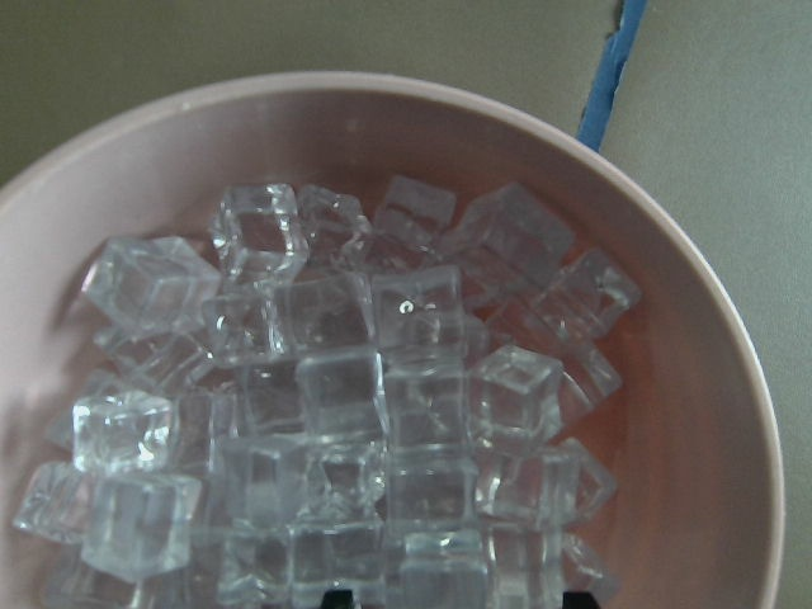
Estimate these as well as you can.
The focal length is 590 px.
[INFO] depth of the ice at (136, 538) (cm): 15.3
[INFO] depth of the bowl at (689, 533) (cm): 16.0
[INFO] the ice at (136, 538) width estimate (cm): 2.5
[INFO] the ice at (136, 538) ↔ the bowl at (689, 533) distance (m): 0.148
